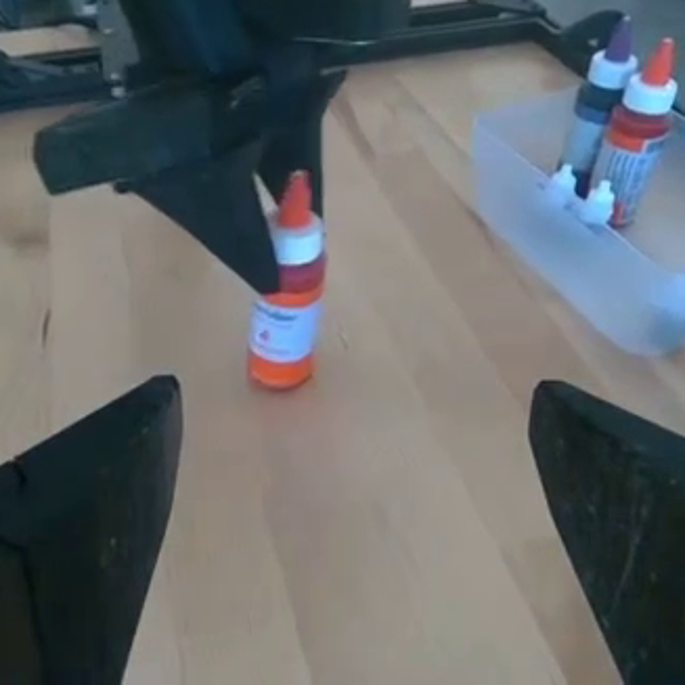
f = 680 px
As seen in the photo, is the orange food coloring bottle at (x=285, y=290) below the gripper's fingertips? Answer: nope
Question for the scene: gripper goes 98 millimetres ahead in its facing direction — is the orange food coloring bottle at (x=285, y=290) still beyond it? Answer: yep
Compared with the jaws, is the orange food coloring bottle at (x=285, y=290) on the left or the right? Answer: left
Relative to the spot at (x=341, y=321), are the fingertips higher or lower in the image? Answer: lower
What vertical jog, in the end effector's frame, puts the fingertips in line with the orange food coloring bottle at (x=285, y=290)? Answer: down 53 millimetres
